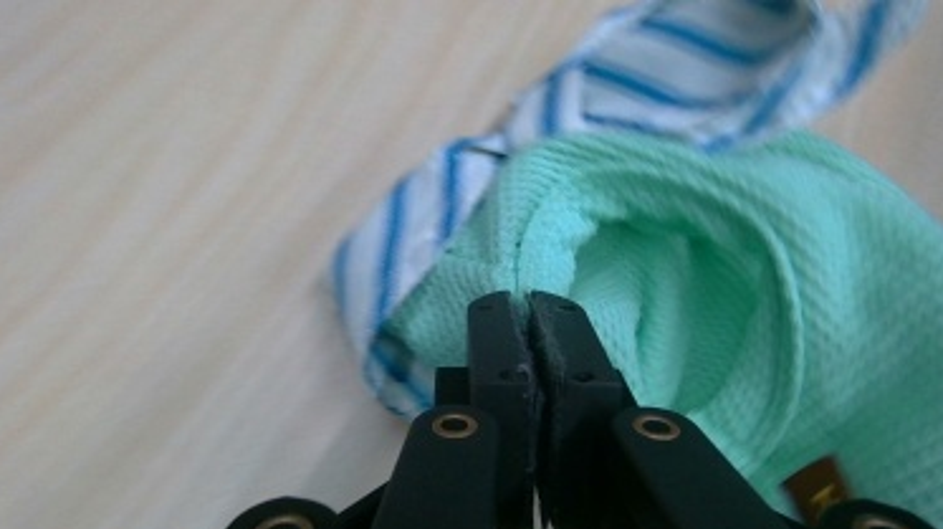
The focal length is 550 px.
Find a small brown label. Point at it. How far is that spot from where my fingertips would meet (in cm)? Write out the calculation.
Where the fingertips would meet: pixel (522, 335), depth ≈ 11.2 cm
Small brown label: pixel (817, 487), depth ≈ 10.1 cm
Ahead = object depth - fingertip depth = 10.1 - 11.2 = -1.1 cm
Right of the fingertips ≈ 5.4 cm
Down from the fingertips ≈ 2.8 cm
Distance = √(ahead² + right² + down²) = √((-1.1)² + 5.4² + 2.8²) = 6.2 cm
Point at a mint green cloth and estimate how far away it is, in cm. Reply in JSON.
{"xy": [797, 310], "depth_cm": 10.5}
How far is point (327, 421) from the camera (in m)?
0.132
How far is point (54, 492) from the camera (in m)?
0.124
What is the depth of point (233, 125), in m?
0.170
